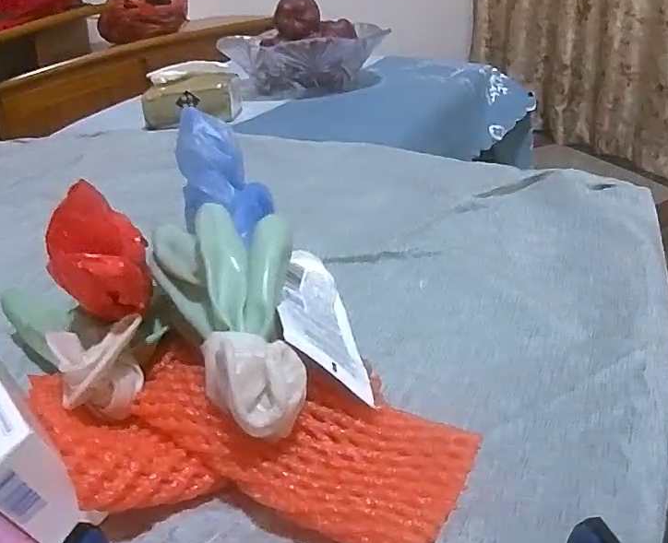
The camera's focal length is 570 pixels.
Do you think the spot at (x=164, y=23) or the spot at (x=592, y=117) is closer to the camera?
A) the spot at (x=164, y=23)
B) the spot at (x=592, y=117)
A
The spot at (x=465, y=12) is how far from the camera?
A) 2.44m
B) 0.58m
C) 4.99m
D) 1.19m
A
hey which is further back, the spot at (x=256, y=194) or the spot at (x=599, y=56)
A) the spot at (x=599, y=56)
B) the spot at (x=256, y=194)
A
